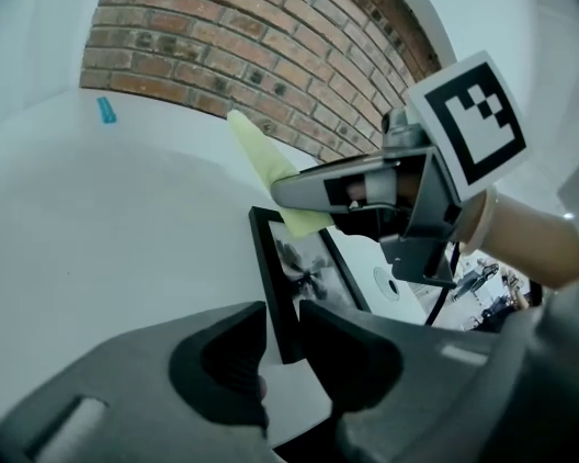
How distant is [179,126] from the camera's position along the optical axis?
0.250 m

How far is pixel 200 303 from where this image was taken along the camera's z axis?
0.332ft

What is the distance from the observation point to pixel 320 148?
1.951ft

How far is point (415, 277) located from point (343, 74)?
61.6 centimetres

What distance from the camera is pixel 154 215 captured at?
0.121 metres

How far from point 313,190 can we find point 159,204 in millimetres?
142

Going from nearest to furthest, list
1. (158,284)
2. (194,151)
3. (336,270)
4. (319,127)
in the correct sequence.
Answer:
1. (158,284)
2. (336,270)
3. (194,151)
4. (319,127)

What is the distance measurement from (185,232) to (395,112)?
20.1 centimetres

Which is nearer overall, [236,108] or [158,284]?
[158,284]

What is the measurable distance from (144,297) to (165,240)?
0.049 metres

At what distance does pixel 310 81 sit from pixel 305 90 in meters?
0.033

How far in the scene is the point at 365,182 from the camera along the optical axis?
0.325 ft

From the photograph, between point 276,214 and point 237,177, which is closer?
point 276,214

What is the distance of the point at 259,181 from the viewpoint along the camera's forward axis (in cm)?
25.5

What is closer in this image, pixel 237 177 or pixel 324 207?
pixel 324 207

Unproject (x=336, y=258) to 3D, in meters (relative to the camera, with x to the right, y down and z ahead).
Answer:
(0.058, 0.034, 0.203)

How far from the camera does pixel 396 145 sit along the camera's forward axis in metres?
0.087

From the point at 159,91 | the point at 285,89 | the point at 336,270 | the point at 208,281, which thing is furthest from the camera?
the point at 285,89

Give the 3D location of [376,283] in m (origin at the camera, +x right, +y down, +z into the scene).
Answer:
(0.135, 0.082, 0.237)

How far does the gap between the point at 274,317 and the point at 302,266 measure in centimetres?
6.2

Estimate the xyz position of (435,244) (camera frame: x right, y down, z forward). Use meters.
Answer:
(0.107, 0.010, 0.099)

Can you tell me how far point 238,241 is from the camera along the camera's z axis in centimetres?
15.5

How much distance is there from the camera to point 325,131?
21.34 inches
